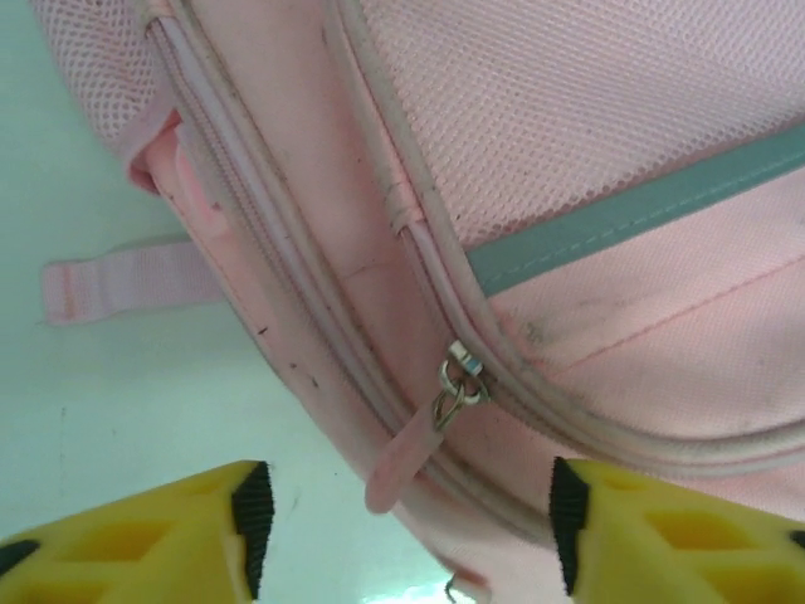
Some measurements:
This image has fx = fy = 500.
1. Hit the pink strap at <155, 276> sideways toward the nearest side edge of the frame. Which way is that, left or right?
left
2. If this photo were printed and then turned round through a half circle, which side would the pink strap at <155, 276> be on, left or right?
right
